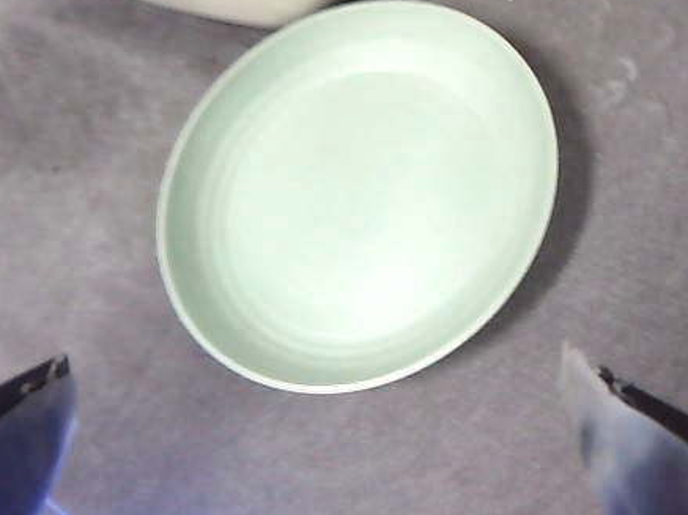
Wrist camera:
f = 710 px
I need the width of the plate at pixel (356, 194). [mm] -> About 195 mm
